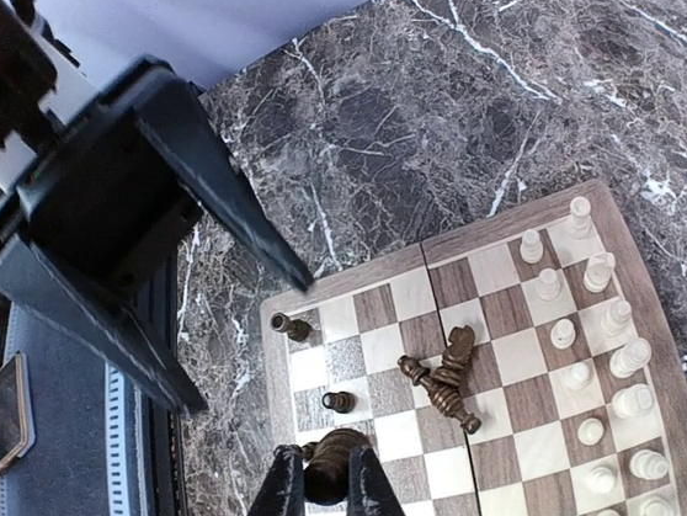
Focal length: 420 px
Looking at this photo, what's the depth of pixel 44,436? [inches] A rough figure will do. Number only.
18
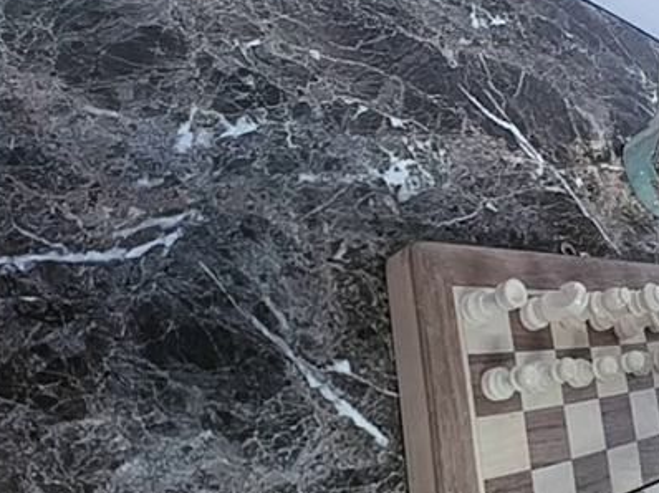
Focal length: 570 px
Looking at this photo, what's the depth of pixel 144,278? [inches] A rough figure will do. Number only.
9
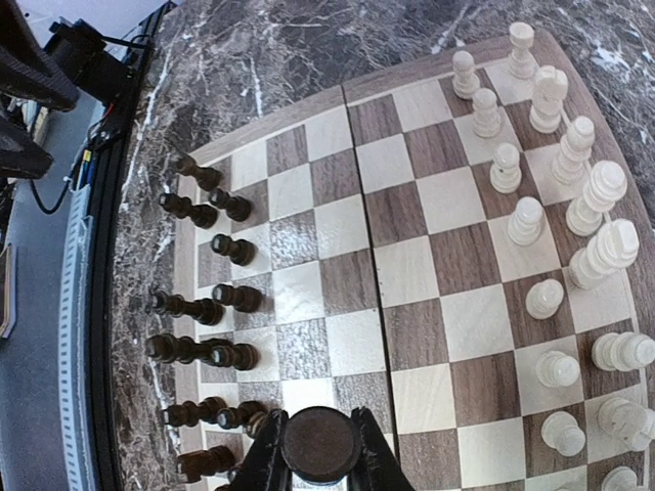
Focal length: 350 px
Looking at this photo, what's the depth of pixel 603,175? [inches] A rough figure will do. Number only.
4
